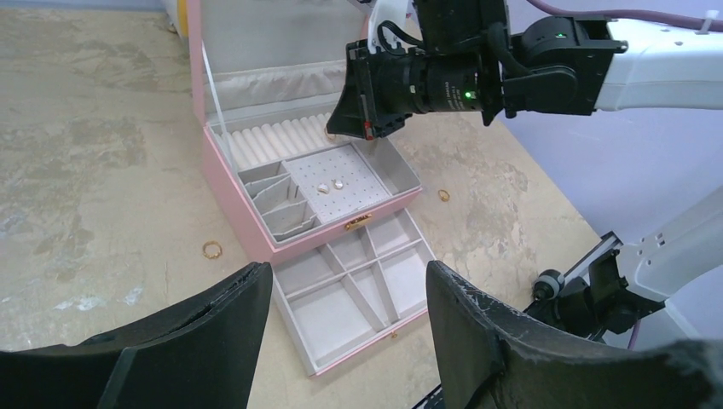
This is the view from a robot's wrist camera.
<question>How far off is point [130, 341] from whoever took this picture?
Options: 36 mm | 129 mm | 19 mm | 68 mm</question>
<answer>68 mm</answer>
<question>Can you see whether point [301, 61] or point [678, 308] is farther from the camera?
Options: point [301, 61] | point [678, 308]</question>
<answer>point [678, 308]</answer>
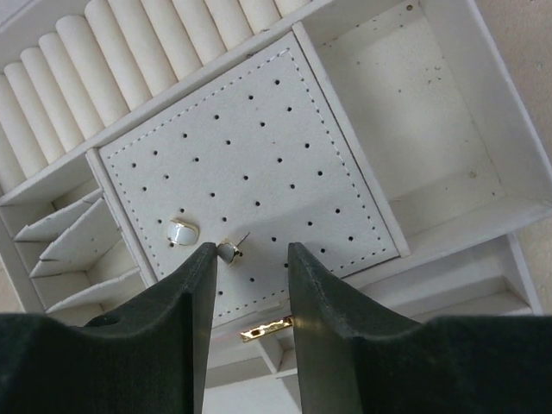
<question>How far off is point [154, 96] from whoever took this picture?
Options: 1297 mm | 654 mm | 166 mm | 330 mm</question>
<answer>166 mm</answer>
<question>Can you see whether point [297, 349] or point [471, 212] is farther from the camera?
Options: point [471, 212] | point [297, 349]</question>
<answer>point [471, 212]</answer>
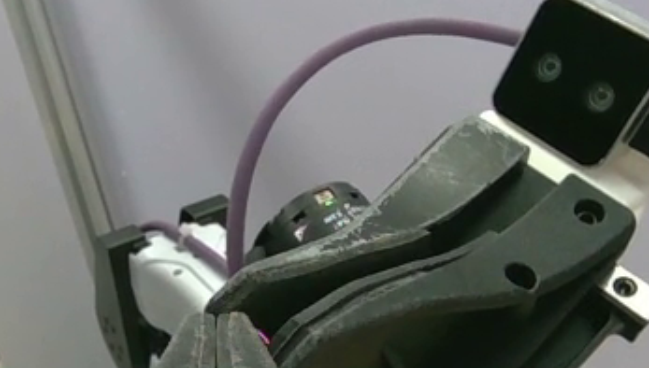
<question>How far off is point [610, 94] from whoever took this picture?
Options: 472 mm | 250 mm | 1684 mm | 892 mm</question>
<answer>250 mm</answer>
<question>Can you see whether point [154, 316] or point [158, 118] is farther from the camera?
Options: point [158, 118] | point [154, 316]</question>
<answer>point [158, 118]</answer>
